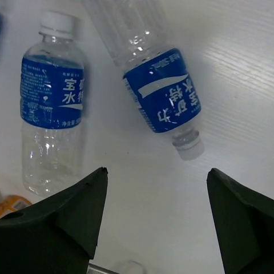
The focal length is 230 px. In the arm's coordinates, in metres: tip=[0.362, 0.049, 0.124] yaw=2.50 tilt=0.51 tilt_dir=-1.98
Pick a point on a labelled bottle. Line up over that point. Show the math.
Labelled bottle: pixel (162, 97)
Where the gripper would land: (167, 133)
Offset right in the picture ≈ -0.004 m
Offset up in the picture ≈ 0.036 m
Picture right, in the arm's axes = (cos(yaw), sin(yaw)) = (cos(2.50), sin(2.50)) = (-0.801, 0.598)
Picture up, in the arm's axes = (-sin(yaw), cos(yaw)) = (-0.598, -0.801)
Move = offset right · picture right + offset up · picture up = -0.004 · (-0.801, 0.598) + 0.036 · (-0.598, -0.801) = (-0.018, -0.031) m
Goal = tip + move = (0.362, 0.049) + (-0.018, -0.031) = (0.344, 0.018) m
Distance to move = √((-0.018)² + (-0.031)²) = 0.036 m
Lined up before moving (within 0.02 m)? 0.036 ≥ 0.02, so no
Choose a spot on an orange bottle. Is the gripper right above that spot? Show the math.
Orange bottle: pixel (6, 207)
Where the gripper would land: (167, 133)
Offset right in the picture ≈ -0.248 m
Offset up in the picture ≈ -0.141 m
Picture right, in the arm's axes = (cos(yaw), sin(yaw)) = (cos(2.50), sin(2.50)) = (-0.801, 0.598)
Picture up, in the arm's axes = (-sin(yaw), cos(yaw)) = (-0.598, -0.801)
Move = offset right · picture right + offset up · picture up = -0.248 · (-0.801, 0.598) + (-0.141) · (-0.598, -0.801) = (0.283, -0.035) m
Goal = tip + move = (0.362, 0.049) + (0.283, -0.035) = (0.645, 0.014) m
Distance to move = √(0.283² + (-0.035)²) = 0.285 m
Lined up (within 0.02 m)? 0.285 ≥ 0.02, so no
